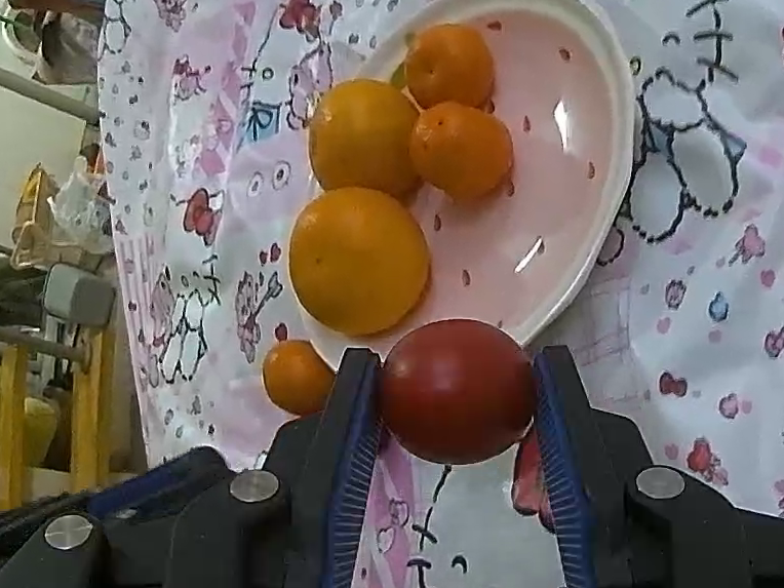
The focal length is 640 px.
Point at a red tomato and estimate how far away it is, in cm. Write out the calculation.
Location: (457, 383)
Opposite edges: (458, 319), (458, 463)
Span in pixels = 463 − 319 = 144 px
Physical span ≈ 2.7 cm
Depth = focal length × physical span ÷ span in pixels = 640 × 2.7 ÷ 144 = 12.0 cm
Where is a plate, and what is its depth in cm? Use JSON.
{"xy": [513, 258], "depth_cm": 26.4}
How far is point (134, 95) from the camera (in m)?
0.532
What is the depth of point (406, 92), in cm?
32.7
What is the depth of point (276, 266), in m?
0.344
